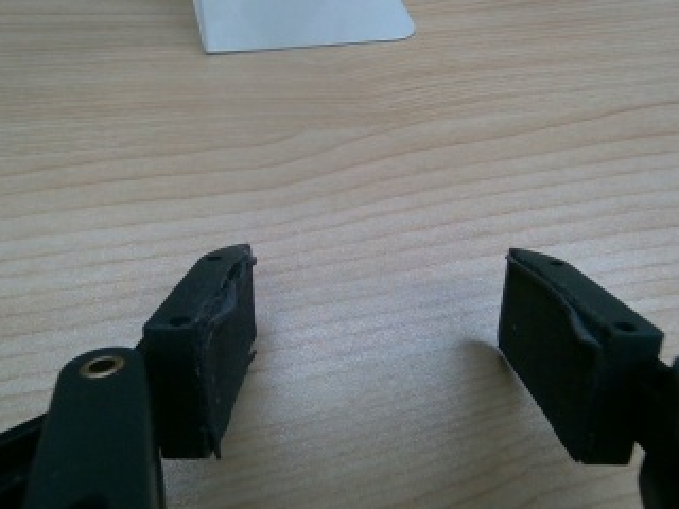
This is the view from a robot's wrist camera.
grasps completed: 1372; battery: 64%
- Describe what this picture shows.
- Two black gripper fingers are held open over a light wood-grain surface, with part of a flat, pale grey or white item at the top edge.
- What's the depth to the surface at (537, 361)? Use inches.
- 3 inches
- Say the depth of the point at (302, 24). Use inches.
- 7 inches
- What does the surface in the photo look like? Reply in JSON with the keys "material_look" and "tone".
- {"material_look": "wood grain", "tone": "light"}
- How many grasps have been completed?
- 1372 grasps
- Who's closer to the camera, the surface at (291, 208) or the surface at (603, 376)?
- the surface at (603, 376)
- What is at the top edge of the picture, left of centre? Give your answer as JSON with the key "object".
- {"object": "a pale grey or white flat item with a rounded corner, partly cut off by the frame"}
